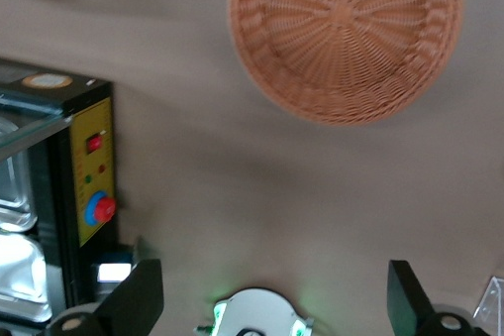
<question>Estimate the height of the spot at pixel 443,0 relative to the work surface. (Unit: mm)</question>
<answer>42</answer>
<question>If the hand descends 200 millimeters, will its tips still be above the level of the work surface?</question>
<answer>yes</answer>
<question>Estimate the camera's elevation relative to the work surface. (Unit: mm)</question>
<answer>562</answer>
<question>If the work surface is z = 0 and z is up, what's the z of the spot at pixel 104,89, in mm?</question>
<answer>26</answer>
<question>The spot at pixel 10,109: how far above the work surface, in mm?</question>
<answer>130</answer>
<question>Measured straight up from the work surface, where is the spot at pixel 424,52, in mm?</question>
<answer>29</answer>
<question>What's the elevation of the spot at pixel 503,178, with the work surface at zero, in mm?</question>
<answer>0</answer>
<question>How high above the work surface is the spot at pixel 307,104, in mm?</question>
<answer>40</answer>
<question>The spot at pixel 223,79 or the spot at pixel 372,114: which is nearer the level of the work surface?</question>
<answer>spot at pixel 223,79</answer>
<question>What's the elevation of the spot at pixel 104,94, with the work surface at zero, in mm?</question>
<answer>27</answer>
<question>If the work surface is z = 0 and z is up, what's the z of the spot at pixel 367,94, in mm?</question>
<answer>20</answer>
